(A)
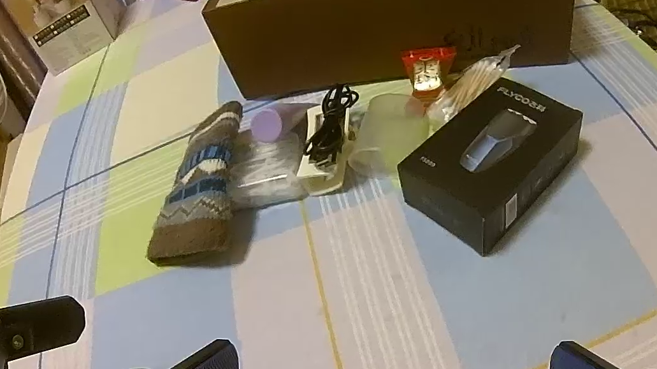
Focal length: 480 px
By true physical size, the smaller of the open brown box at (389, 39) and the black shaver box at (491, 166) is the black shaver box.
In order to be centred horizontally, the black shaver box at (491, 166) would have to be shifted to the left.
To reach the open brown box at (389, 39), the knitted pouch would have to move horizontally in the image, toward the right.
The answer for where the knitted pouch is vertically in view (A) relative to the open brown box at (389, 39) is down.
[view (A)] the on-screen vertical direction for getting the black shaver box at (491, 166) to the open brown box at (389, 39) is up
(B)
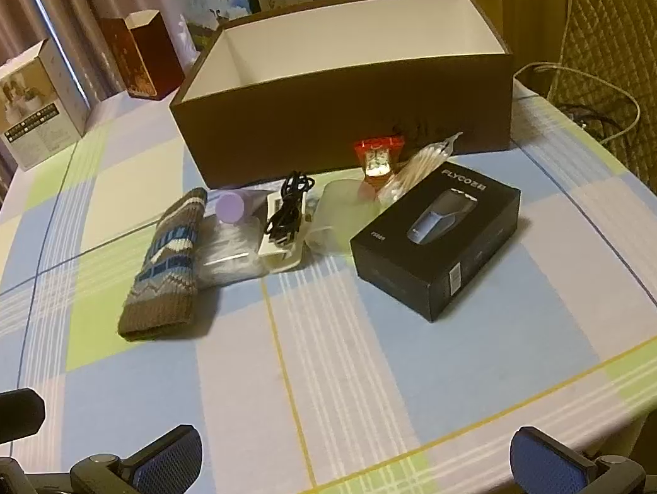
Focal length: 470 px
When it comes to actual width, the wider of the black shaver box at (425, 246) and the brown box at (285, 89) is the brown box.
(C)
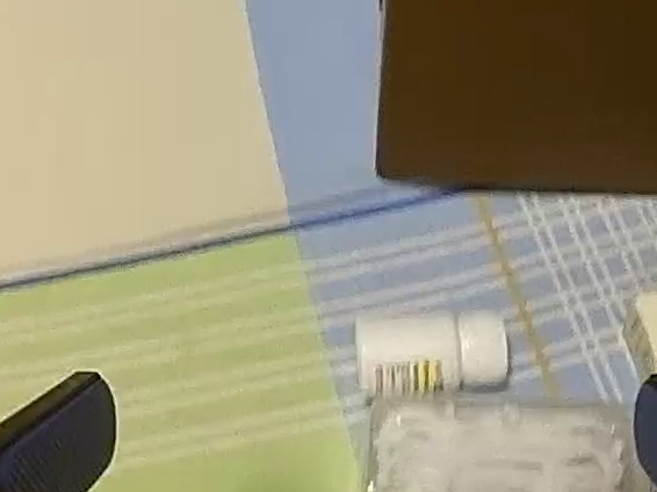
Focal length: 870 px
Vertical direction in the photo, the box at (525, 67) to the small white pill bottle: down.
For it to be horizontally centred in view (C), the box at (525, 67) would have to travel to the left.
